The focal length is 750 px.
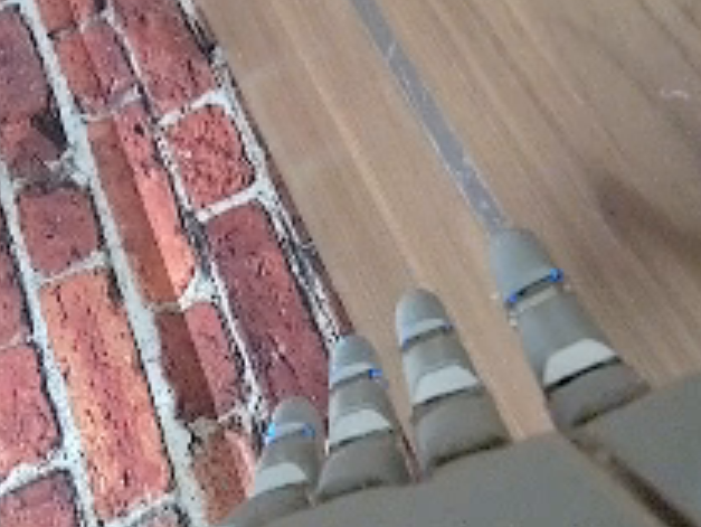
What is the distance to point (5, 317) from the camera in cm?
53.5

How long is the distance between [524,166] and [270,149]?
372 millimetres

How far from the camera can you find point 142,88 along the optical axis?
640mm

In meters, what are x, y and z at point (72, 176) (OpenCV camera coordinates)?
(-0.235, -0.067, 0.601)

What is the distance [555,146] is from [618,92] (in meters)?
0.035

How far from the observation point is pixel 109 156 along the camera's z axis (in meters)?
0.612

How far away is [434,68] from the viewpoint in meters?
0.286

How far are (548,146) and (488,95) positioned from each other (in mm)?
31

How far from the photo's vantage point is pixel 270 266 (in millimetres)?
569

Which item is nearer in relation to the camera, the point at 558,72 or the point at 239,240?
the point at 558,72

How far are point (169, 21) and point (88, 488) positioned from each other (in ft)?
1.268

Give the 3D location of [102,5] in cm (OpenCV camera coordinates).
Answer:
(-23.3, -22.0, 67.9)

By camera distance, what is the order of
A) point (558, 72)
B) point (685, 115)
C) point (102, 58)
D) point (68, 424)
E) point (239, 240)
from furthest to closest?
1. point (102, 58)
2. point (239, 240)
3. point (68, 424)
4. point (558, 72)
5. point (685, 115)

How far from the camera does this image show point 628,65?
19.4 centimetres

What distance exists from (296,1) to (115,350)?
268 millimetres

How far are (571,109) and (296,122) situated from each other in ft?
0.952

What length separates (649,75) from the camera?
19.0 cm

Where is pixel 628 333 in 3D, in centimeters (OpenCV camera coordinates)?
(8.0, 2.0, 23.4)

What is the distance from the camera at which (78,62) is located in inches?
25.86

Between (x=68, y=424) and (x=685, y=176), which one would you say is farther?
(x=68, y=424)

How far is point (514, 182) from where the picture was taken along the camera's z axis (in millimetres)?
263

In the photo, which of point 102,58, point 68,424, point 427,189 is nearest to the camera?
point 427,189

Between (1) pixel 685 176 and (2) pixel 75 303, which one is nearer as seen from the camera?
(1) pixel 685 176
